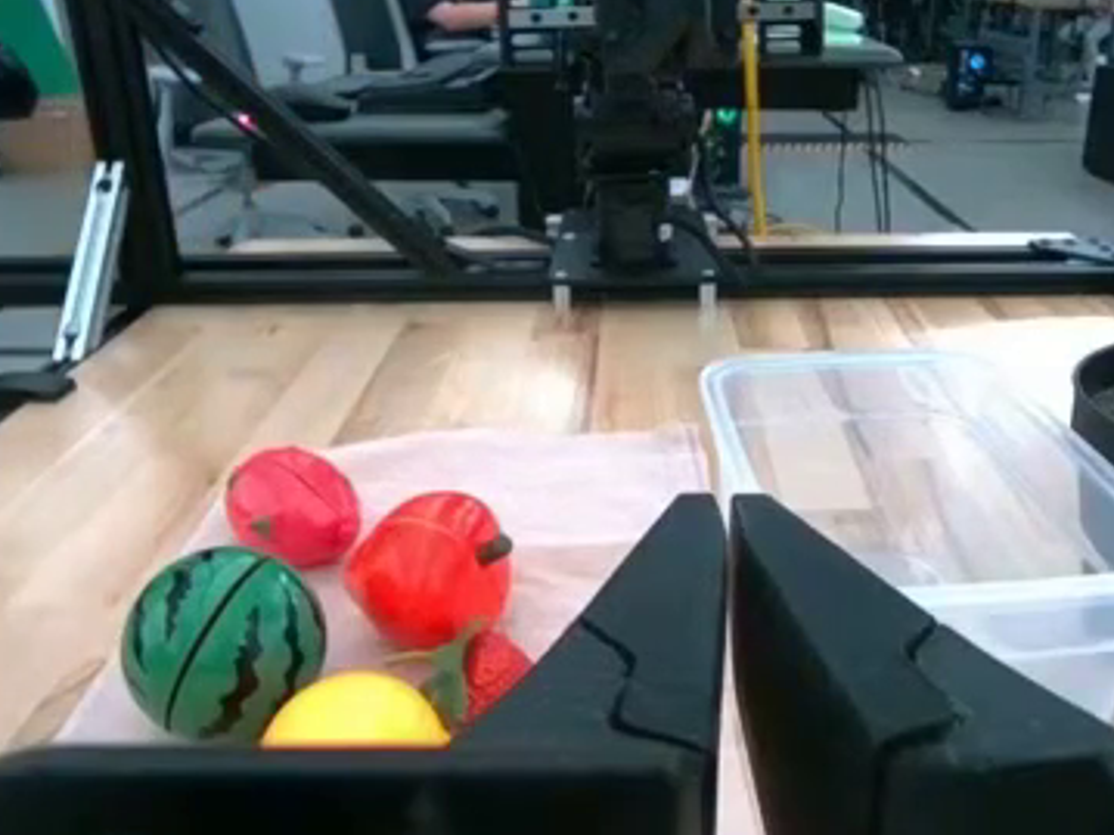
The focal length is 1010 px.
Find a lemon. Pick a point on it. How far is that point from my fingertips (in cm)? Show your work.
Where the fingertips would meet: at (738, 533), depth ≈ 10.9 cm
Lemon: at (361, 709), depth ≈ 28.5 cm
Ahead = object depth - fingertip depth = 28.5 - 10.9 = 17.6 cm
Right of the fingertips ≈ -9.0 cm
Down from the fingertips ≈ 8.0 cm
Total distance = √(ahead² + right² + down²) = √(17.6² + (-9.0)² + 8.0²) = 21.3 cm
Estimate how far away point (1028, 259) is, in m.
0.815
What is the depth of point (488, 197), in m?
1.135
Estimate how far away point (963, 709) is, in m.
0.062
